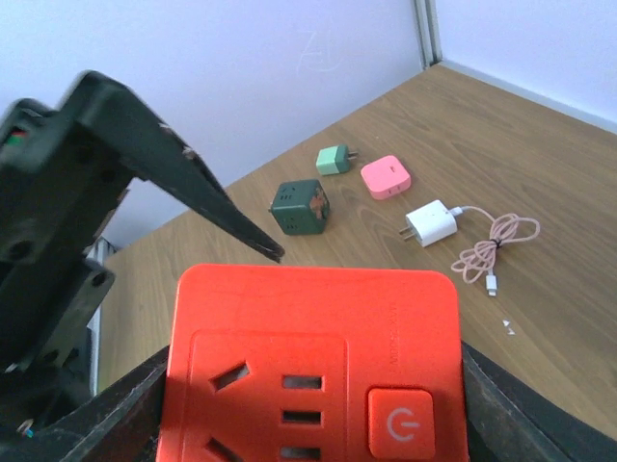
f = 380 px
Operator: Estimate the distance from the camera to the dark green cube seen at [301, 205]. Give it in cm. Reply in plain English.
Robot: From the viewpoint of this photo, the dark green cube seen at [301, 205] is 47.4 cm away.
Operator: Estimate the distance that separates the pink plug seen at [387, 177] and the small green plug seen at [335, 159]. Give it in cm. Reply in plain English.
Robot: The actual distance between the pink plug seen at [387, 177] and the small green plug seen at [335, 159] is close to 9.2 cm.
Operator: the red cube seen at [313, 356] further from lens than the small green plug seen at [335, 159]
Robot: nope
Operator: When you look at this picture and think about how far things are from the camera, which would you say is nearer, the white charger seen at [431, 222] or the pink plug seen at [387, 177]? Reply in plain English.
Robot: Looking at the white charger seen at [431, 222] and the pink plug seen at [387, 177], the camera sits closer to the white charger.
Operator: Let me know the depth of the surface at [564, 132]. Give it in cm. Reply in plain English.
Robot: The surface at [564, 132] sits 46.8 cm from the camera.
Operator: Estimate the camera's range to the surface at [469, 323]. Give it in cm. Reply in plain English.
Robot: The camera is separated from the surface at [469, 323] by 35.8 cm.
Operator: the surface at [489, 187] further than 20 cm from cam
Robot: yep
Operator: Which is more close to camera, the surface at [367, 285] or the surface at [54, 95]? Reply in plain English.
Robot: Comparing how far the surface at [367, 285] and the surface at [54, 95] are from the camera, the nearer is the surface at [367, 285].
